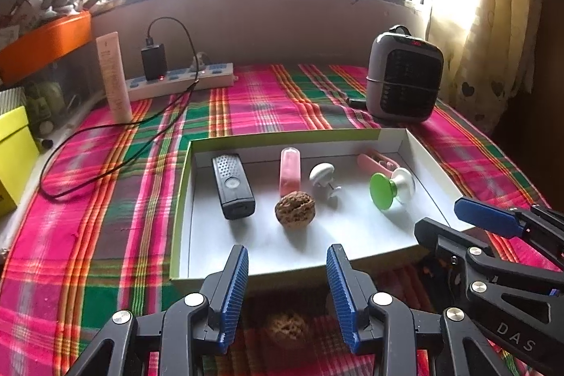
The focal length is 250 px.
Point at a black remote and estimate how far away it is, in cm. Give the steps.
Position in the image: (236, 198)
Edges: (217, 190), (247, 182)
Span in the image = sqrt((247 - 217)^2 + (190 - 182)^2) = 31 px
Real span ≈ 2.5 cm
Depth = focal length * real span / span in the image = 250 * 2.5 / 31 = 20.2 cm
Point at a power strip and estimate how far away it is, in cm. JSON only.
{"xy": [218, 75], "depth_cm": 39.7}
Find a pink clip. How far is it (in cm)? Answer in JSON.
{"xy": [371, 162], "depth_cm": 24.3}
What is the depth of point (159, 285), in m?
0.16
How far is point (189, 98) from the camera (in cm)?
37.1
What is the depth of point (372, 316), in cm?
6.9
